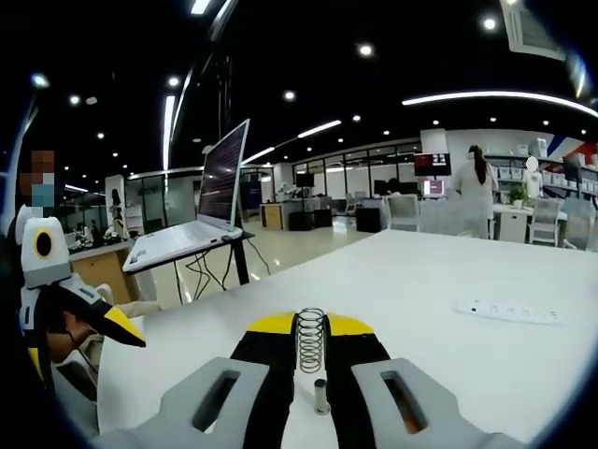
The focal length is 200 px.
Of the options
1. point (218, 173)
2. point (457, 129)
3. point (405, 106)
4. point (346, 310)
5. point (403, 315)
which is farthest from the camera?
point (457, 129)

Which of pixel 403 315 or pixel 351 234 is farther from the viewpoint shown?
pixel 351 234

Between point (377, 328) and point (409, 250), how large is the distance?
45.5 centimetres

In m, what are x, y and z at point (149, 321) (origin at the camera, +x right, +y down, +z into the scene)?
(-0.327, 0.193, 0.281)

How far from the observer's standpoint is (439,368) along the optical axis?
16.2 centimetres

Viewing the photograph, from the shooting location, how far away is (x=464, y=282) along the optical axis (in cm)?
34.9

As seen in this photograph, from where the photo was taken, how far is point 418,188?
4.825 meters

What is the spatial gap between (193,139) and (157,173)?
175.8 centimetres

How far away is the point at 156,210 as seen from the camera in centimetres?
477.6

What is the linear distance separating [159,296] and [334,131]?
568.6 cm

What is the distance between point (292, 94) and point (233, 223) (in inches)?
148.50

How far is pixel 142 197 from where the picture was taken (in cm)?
447.7

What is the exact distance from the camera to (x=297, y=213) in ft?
17.124

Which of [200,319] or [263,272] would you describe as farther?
[263,272]

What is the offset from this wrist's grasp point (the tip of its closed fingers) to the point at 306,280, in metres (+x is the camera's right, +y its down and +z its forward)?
(-0.006, 0.069, 0.368)

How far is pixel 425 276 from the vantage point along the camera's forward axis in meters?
0.428

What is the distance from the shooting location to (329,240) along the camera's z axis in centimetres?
408.9

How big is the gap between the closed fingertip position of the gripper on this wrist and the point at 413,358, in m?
0.191

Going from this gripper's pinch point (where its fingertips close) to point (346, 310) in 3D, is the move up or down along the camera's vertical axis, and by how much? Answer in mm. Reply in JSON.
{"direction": "down", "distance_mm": 90}

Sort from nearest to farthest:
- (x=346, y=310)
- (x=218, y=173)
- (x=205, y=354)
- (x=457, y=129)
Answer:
(x=205, y=354) → (x=346, y=310) → (x=218, y=173) → (x=457, y=129)

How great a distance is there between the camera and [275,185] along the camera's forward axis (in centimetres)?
572.3

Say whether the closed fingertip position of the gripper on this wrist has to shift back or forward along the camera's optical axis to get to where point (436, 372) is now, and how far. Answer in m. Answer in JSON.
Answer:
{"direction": "forward", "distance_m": 0.031}

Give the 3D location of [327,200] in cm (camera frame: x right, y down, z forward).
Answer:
(60.4, -82.4, 577.6)

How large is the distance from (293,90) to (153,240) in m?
3.649

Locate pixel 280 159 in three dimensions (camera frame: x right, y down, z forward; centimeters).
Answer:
(-79.2, -209.1, 570.9)

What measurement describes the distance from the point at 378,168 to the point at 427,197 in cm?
305.8
